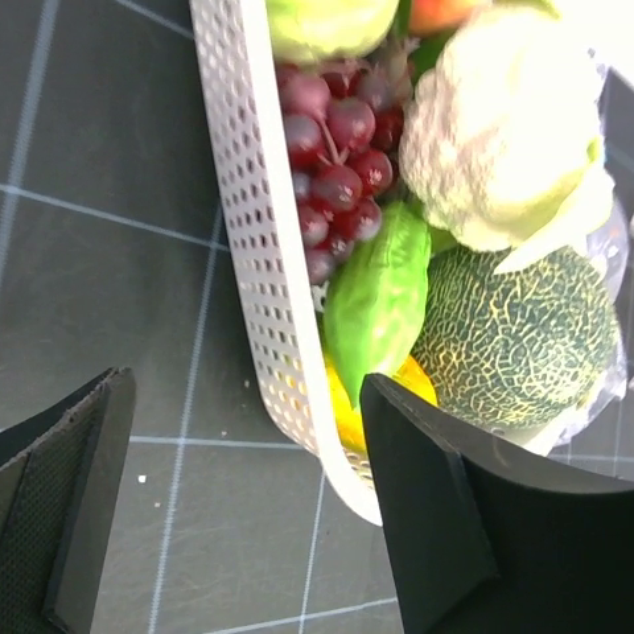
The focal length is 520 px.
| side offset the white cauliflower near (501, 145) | right by 4.1 inches |
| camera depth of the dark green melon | 10.3 inches |
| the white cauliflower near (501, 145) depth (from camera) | 8.3 inches |
